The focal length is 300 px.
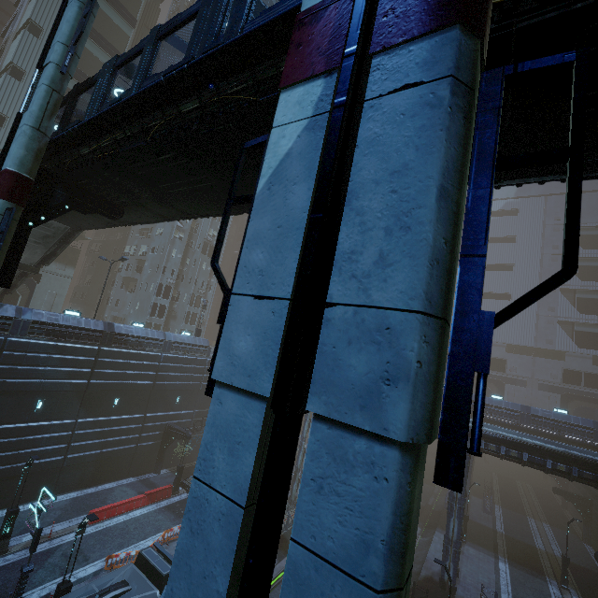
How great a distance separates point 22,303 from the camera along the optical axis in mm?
35969

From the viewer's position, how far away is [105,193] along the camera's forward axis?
13.4 m

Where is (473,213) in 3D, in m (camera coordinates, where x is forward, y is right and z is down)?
(2.41, 1.40, -0.69)

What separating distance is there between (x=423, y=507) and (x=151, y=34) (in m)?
49.4

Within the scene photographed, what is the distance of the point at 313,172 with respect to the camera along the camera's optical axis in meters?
3.00

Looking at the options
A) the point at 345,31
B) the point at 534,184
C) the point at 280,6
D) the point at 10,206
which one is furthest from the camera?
the point at 534,184

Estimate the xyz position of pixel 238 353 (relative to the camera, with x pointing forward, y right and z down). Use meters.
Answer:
(2.92, -0.59, 0.53)

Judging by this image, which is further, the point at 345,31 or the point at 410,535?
the point at 345,31

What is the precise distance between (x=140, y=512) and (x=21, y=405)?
1219 cm

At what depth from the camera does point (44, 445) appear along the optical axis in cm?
2280

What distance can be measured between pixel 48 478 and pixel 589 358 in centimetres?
7388

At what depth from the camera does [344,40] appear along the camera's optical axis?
3.19 metres

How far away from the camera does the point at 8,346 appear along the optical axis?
20672 millimetres

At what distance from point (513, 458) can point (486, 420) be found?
14.6 meters

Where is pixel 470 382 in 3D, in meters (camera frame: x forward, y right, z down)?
(2.14, 1.23, 0.60)

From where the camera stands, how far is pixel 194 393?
34.4 metres

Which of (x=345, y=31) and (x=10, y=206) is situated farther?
(x=10, y=206)

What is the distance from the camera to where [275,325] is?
9.11ft

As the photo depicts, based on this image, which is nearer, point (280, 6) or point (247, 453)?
point (247, 453)

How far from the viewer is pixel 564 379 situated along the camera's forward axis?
51562 mm

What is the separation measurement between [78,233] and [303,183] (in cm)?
2620

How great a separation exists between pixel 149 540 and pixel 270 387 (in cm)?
2672

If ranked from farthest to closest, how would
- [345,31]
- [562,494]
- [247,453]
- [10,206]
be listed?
[562,494] → [10,206] → [345,31] → [247,453]
